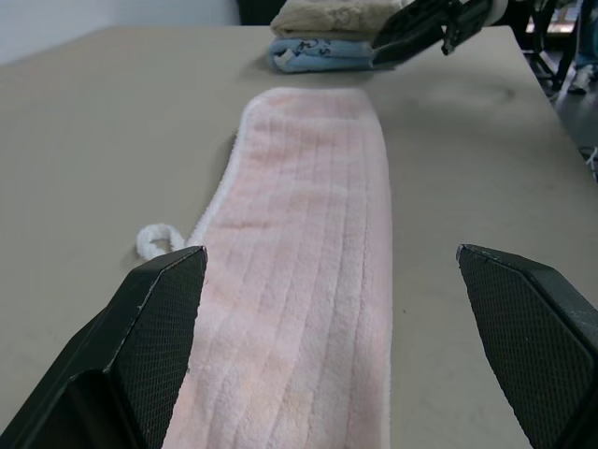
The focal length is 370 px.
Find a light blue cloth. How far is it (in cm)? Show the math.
Location: (291, 55)
Endpoints: (321, 39), (321, 70)
Span in the image = 70 - 39 = 31 px
Real span ~ 3.8 cm
Depth = focal length * real span / span in the image = 370 * 3.8 / 31 = 45.4 cm
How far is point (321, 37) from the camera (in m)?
0.468
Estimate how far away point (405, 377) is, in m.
0.147
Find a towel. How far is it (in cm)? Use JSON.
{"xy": [290, 371], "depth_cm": 14.5}
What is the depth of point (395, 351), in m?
0.156
